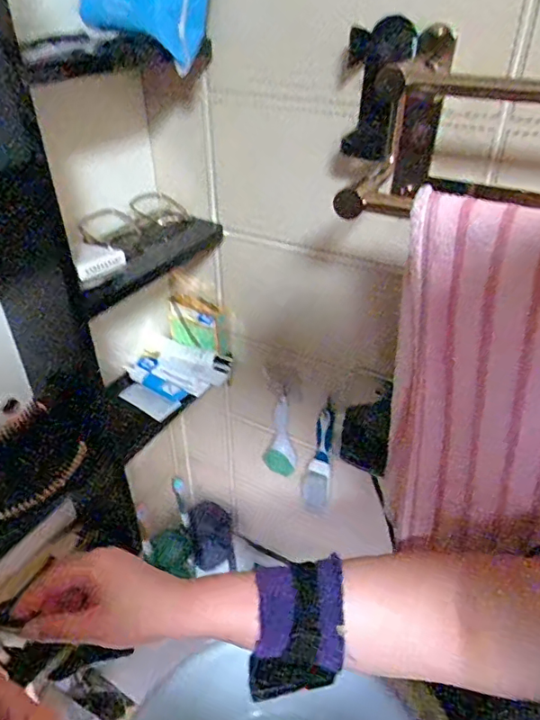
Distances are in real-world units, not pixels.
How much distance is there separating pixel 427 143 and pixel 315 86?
11.8 centimetres

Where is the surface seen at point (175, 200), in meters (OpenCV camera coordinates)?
(-0.118, -0.199, 0.645)

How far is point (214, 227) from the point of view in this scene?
63.4cm

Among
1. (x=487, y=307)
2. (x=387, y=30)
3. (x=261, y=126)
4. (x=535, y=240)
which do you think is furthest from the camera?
(x=261, y=126)

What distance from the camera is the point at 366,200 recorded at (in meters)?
0.348

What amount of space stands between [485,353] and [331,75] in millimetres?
286

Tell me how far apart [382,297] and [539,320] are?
23.2cm

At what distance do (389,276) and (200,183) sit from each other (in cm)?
25.7

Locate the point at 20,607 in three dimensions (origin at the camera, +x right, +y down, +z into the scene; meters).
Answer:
(-0.195, 0.193, 0.405)

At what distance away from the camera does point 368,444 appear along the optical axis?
560mm

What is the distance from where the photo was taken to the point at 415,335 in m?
0.383

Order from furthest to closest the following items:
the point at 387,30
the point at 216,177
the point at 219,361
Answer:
the point at 219,361, the point at 216,177, the point at 387,30

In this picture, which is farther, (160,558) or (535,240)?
(160,558)

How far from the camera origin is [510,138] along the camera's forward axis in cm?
43.0

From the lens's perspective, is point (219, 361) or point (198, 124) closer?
point (198, 124)

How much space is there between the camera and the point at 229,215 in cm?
62.3

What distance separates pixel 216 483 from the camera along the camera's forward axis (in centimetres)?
92.7

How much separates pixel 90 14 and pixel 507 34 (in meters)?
0.424

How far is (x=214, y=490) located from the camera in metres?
0.929

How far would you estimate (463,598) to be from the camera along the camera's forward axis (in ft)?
1.308

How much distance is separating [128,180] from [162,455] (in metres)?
0.473

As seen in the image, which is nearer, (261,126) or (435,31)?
(435,31)

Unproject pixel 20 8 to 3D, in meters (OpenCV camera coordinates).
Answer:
(-0.255, -0.358, 0.527)
